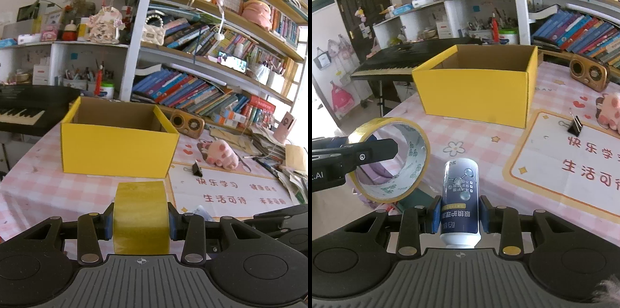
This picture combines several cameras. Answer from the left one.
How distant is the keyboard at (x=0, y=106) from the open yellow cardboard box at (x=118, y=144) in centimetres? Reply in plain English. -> About 65.4 centimetres apart.
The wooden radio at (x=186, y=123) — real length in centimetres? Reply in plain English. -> I make the wooden radio at (x=186, y=123) about 13.6 centimetres.
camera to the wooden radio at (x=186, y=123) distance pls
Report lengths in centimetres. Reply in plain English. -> Close to 65.6 centimetres.
